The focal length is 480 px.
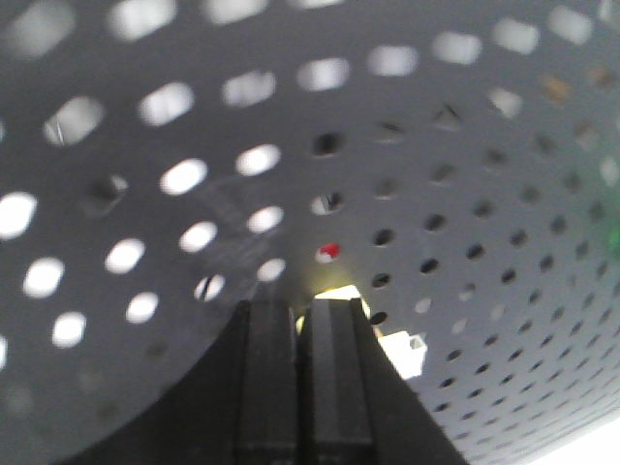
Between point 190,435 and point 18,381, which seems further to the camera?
point 18,381

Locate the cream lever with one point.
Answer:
[336,292]

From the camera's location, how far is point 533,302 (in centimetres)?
17.3

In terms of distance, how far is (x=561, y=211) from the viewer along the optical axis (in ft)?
0.488

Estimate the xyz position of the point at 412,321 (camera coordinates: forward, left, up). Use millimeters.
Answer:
(154, -36, -35)

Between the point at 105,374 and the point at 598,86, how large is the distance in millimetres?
150

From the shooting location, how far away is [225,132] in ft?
0.341

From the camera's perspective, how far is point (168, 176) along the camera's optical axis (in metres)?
0.104

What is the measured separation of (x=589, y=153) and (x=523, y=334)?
0.077 m

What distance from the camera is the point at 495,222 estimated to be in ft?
0.464

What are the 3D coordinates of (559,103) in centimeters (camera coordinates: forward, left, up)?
(12.5, -6.8, 2.8)

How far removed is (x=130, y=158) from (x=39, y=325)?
0.047 m

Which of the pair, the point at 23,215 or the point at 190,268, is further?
the point at 190,268

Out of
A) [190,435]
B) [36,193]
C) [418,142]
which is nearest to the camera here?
[190,435]

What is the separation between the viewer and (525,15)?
108 mm

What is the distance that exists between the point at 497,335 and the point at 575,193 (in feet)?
0.198

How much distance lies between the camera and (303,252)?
0.128m

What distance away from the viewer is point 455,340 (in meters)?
0.169
